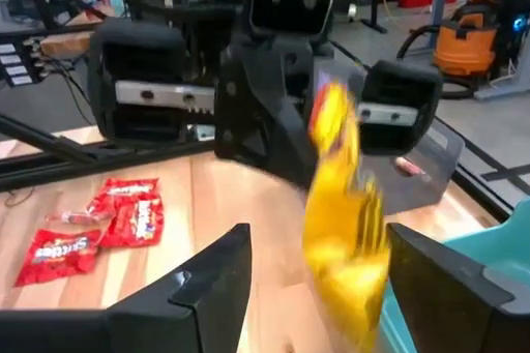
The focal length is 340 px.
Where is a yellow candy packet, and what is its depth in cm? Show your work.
Pixel: (346, 243)
Edge pixels: (304, 229), (382, 216)
Size in pixels = sqrt((382 - 304)^2 + (229 - 216)^2) = 79 px
Real size ≈ 2.1 cm
Distance from the camera = focal length * real size / size in pixels = 340 * 2.1 / 79 = 9.0 cm
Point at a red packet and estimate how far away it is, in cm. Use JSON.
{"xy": [61, 253], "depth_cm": 38.4}
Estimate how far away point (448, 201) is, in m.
0.43
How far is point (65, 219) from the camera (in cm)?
44.2
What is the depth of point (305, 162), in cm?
12.2
